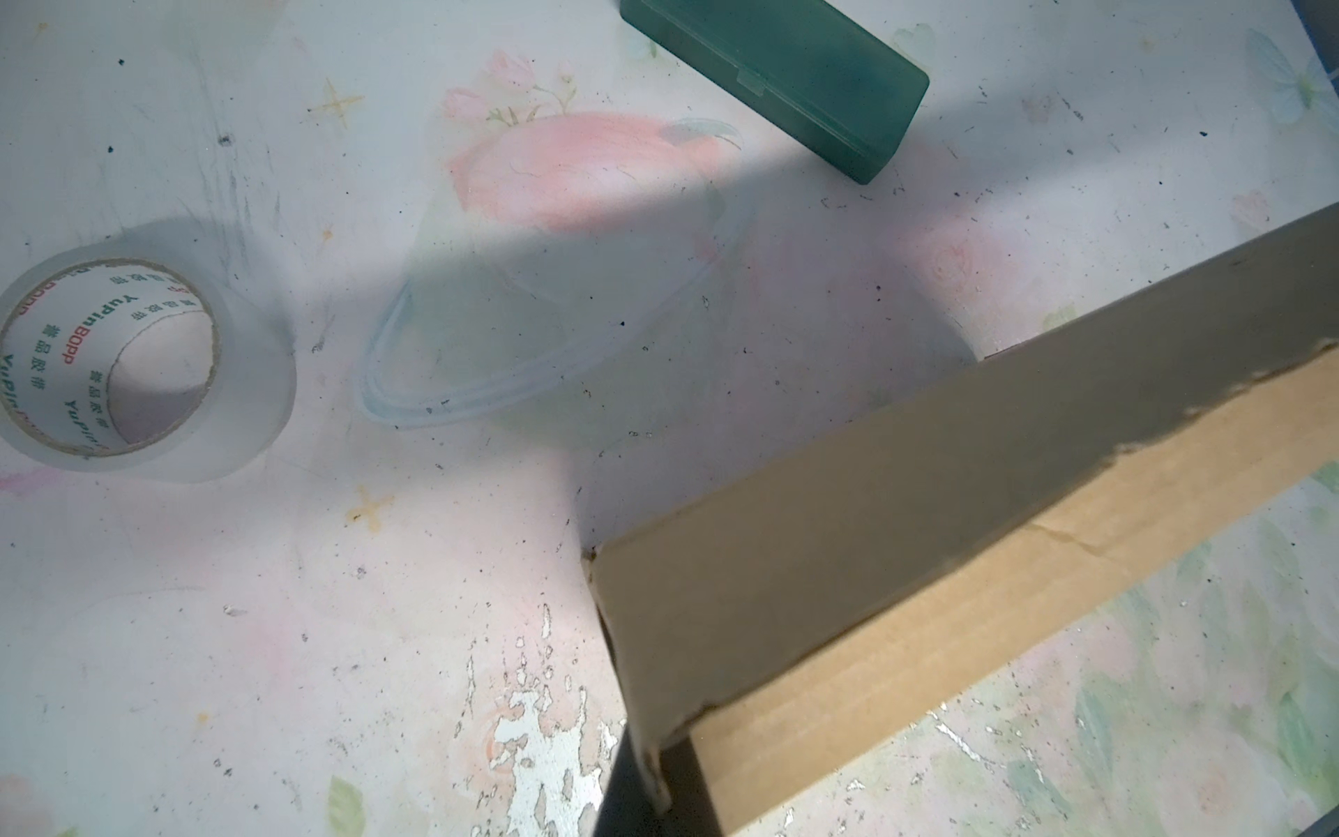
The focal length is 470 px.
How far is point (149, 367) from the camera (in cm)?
23.8
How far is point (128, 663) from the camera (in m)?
0.221
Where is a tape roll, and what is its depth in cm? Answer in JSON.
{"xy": [104, 315], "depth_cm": 21.9}
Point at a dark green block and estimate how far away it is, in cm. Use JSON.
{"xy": [788, 54], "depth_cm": 29.4}
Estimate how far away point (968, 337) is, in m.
0.314
